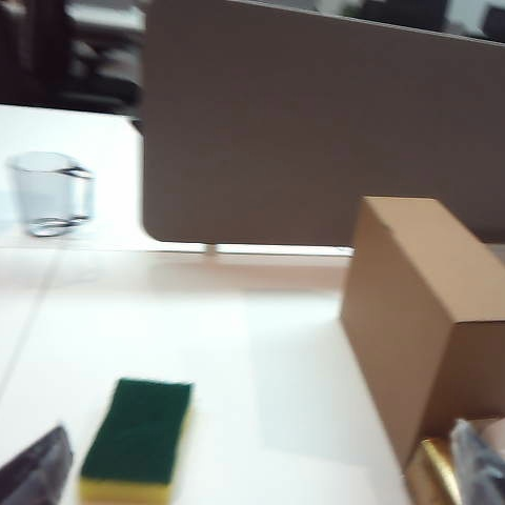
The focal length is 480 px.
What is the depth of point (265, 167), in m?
0.656
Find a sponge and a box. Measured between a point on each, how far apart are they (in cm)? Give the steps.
Sponge: at (128, 463), depth ~ 37.4 cm
Box: at (447, 331), depth ~ 36.1 cm
Offset across the image ~ 26.6 cm
Depth offset = 37.4 - 36.1 = 1.3 cm
Distance = sqrt(offset across the image**2 + depth offset**2) = sqrt(26.6**2 + 1.3**2) = 26.6 cm
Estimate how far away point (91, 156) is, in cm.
100.4
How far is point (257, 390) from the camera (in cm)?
49.7
